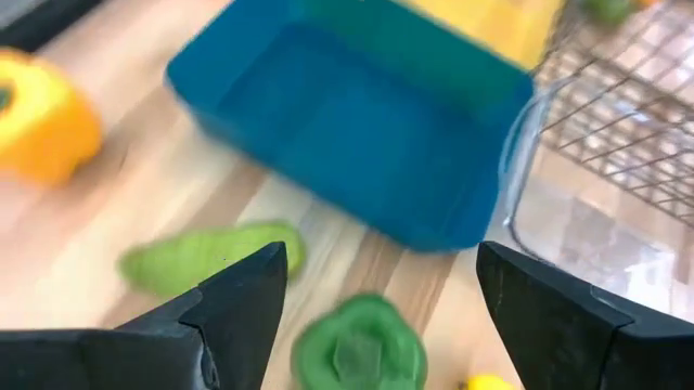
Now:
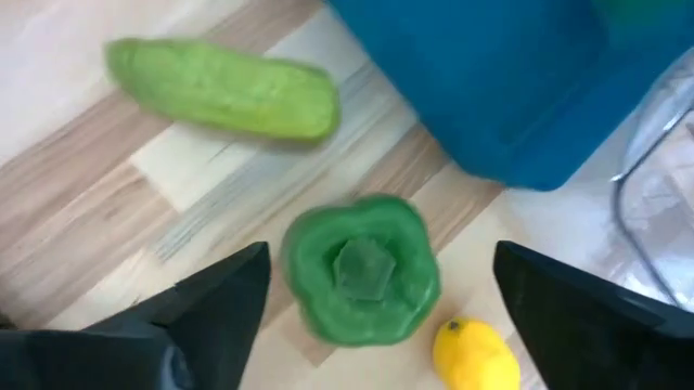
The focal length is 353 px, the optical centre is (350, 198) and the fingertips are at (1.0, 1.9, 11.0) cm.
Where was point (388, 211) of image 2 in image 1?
[362, 307]
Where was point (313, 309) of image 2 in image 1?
out of view
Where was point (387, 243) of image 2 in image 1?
[369, 331]
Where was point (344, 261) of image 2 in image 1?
[340, 357]
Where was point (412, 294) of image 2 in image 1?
[403, 364]
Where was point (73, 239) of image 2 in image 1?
out of view
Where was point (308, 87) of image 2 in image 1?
[274, 235]
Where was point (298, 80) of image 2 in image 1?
[265, 233]
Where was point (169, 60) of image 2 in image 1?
[169, 254]
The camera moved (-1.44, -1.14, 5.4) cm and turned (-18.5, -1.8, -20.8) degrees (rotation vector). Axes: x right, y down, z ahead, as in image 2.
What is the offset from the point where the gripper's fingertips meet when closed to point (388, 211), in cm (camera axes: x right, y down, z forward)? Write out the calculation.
In image 1: (362, 307)
Lens distortion: small
Without the rotation = (362, 307) rotated by (18.5, 1.8, 20.8) degrees = (354, 191)
Shift in x = 354 - 388 = -34 px
Pixels from centre = 354 - 350 = 4 px
Depth = (focal length × move right - pixels from centre × move ahead) / shift = (353 × (-1.44) - 4 × 5.4) / (-34) = (-508.32 - 21.6) / (-34) = -529.92 / (-34) = 15.6 cm
Right of the camera = (x - centre x) × depth / focal length = (388 - 350) × 15.6 / 353 = 1.7 cm
Down from the camera = (y - centre y) × depth / focal length = (211 - 198) × 15.6 / 353 = 0.6 cm
From the fingertips = (right, down, depth) - fingertips = (1.7, 0.6, 15.6) - (1.0, 1.9, 11.0) = (0.7, -1.3, 4.6) cm
Between the fingers? no
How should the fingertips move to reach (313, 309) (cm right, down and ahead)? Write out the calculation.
In image 1: out of view, so can't triangulate
Depth ≈ 15.1 cm
Right of the camera = (x - centre x) × depth / focal length = (313 - 350) × 15.1 / 353 = -1.6 cm
Down from the camera = (y - centre y) × depth / focal length = (309 - 198) × 15.1 / 353 = 4.7 cm
From the fingertips = (right, down, depth) - fingertips = (-1.6, 4.7, 15.1) - (1.0, 1.9, 11.0) = (-2.6, 2.8, 4.1) cm
Between the fingers? no
